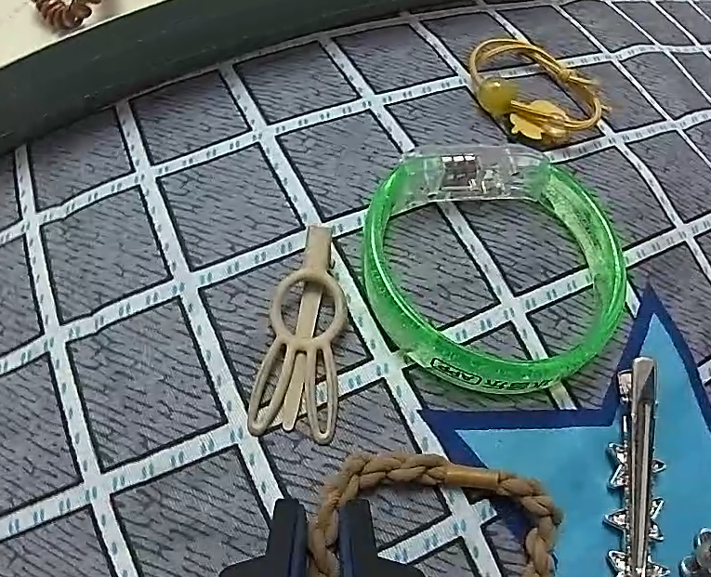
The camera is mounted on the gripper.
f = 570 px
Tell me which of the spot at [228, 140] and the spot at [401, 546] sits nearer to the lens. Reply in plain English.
The spot at [401, 546] sits closer.
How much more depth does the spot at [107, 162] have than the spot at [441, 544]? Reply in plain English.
0.048 metres.
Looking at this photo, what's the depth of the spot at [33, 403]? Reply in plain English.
It's roughly 0.129 metres from the lens.
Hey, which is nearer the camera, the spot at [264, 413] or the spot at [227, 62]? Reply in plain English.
The spot at [264, 413], it seems.
